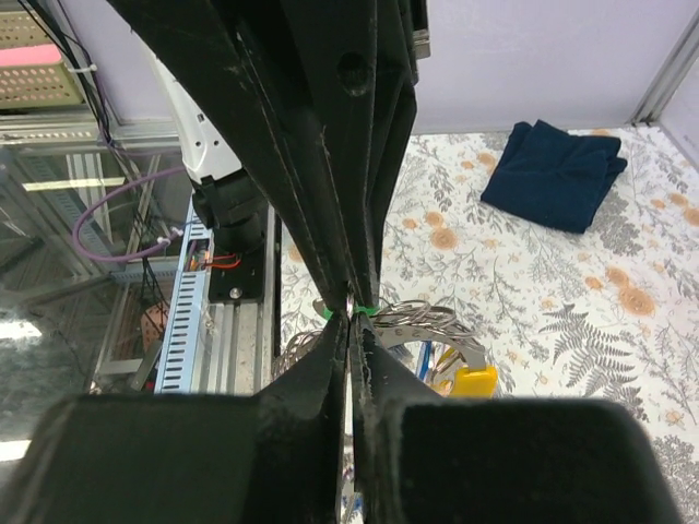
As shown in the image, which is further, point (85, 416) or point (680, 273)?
point (680, 273)

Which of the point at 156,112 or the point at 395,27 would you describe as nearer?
the point at 395,27

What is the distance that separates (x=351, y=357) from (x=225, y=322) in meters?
0.458

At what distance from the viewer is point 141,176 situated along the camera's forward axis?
0.711 m

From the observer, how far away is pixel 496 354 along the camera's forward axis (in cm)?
51.1

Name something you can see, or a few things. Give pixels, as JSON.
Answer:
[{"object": "green-tagged key", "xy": [368, 311]}]

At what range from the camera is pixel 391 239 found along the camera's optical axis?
616 millimetres

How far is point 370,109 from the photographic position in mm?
105

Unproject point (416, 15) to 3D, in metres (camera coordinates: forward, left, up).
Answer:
(0.137, -0.021, 0.081)

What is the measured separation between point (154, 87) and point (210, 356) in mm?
497

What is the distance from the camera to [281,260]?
59.6cm

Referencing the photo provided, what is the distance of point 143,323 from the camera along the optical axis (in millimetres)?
537

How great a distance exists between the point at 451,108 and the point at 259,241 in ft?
1.540

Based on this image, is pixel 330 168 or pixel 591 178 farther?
pixel 591 178

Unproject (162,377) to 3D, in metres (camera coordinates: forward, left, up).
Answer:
(0.487, 0.219, -0.126)

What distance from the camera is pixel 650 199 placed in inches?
26.66

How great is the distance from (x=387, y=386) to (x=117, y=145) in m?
0.823

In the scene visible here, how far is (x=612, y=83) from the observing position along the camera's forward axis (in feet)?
2.604
